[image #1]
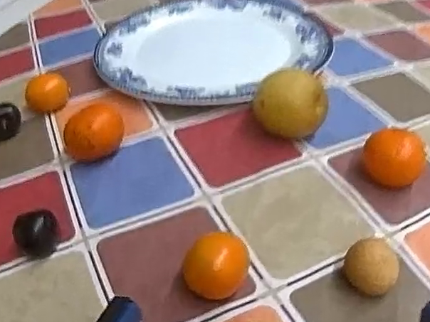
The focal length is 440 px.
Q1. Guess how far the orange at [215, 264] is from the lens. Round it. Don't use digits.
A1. Twenty centimetres.

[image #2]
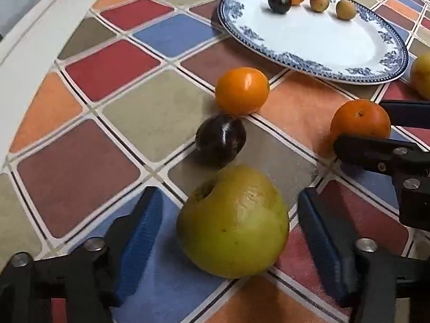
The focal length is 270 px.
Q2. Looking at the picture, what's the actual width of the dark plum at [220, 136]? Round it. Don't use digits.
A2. Three centimetres.

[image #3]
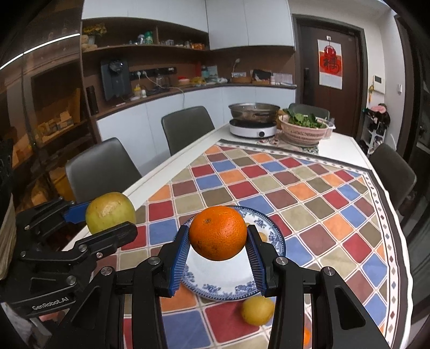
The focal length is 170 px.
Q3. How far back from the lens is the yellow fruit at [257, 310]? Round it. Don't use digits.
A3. Seventeen centimetres.

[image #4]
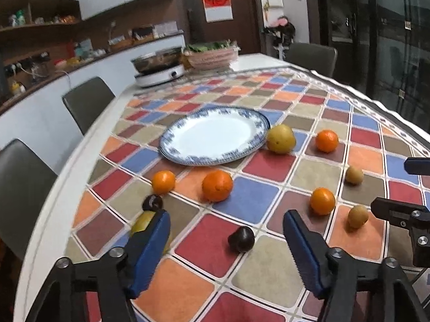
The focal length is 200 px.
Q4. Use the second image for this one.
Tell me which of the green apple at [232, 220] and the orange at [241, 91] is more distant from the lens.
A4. The orange.

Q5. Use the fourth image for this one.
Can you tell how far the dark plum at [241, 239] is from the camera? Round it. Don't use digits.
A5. Nineteen centimetres.

